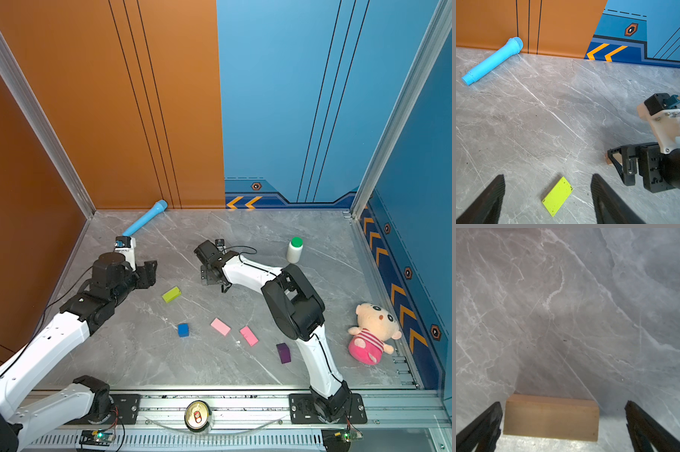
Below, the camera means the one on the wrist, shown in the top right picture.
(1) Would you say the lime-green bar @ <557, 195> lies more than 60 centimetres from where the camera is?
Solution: No
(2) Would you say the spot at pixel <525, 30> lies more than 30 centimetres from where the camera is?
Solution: Yes
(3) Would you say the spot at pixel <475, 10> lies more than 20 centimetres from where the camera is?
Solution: Yes
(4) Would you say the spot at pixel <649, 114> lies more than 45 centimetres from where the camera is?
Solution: No
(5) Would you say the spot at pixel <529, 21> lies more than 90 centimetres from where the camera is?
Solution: No
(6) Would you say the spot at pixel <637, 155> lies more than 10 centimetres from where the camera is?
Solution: Yes
